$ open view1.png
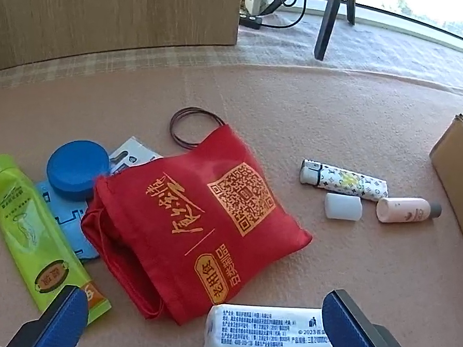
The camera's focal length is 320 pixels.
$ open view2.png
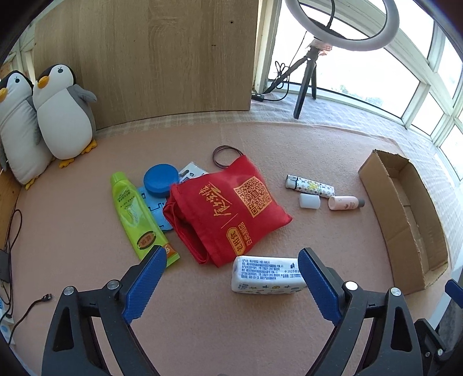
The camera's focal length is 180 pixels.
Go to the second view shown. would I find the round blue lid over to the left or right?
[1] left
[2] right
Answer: 1
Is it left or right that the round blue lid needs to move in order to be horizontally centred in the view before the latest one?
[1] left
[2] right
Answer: 2
